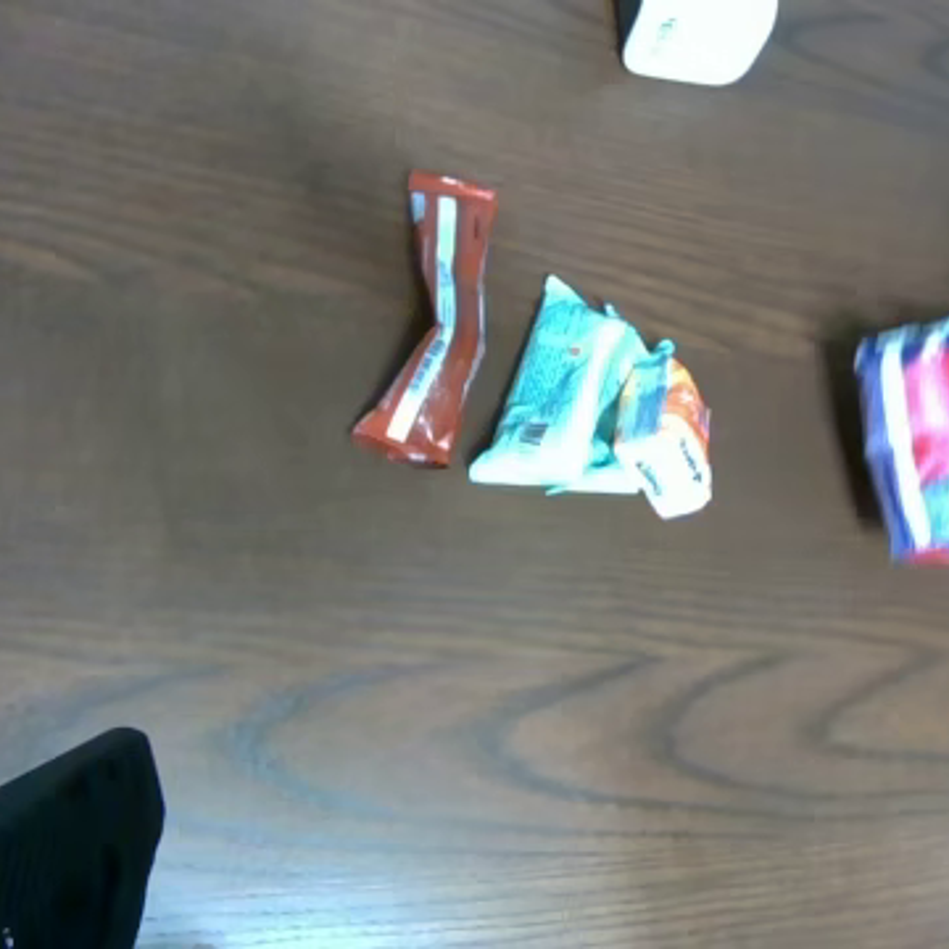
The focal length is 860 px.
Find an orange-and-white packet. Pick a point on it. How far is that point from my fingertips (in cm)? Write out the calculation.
Where the fingertips would meet: pixel (560, 779), depth ≈ 9.5 cm
Orange-and-white packet: pixel (662, 412), depth ≈ 43.2 cm
Forward = object depth − fingertip depth = 43.2 − 9.5 = 33.7 cm
Right of the fingertips ≈ 4.8 cm
Down from the fingertips ≈ -6.6 cm
Straight-line distance = √(forward² + right² + down²) = √(33.7² + 4.8² + (-6.6)²) = 34.7 cm
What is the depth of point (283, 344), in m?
0.432
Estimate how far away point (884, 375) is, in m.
0.483
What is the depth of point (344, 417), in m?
0.434
